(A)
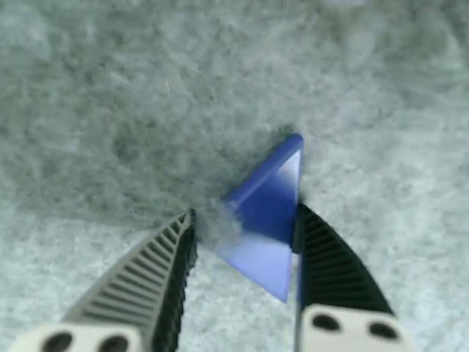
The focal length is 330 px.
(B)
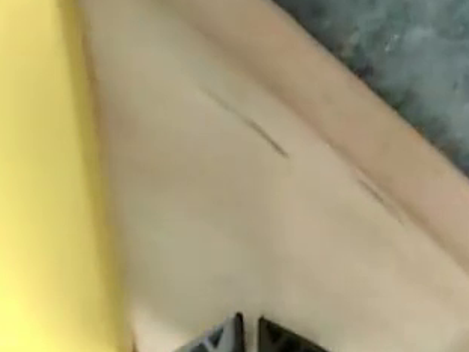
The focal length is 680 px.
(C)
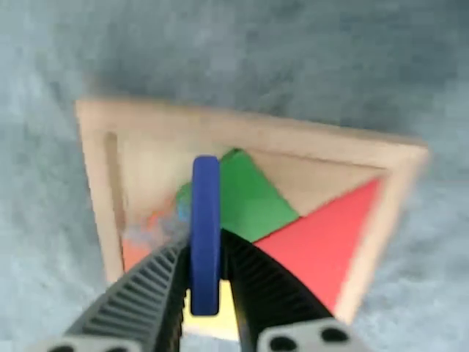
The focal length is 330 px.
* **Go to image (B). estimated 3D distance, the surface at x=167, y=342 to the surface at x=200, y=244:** 0.020 m
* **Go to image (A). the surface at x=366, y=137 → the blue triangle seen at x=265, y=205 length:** 0.040 m
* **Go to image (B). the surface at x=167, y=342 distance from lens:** 0.119 m
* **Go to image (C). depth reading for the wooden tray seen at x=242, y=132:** 0.109 m
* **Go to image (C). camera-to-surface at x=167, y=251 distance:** 0.105 m
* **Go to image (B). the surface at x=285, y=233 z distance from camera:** 0.111 m
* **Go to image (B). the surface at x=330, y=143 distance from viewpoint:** 0.103 m
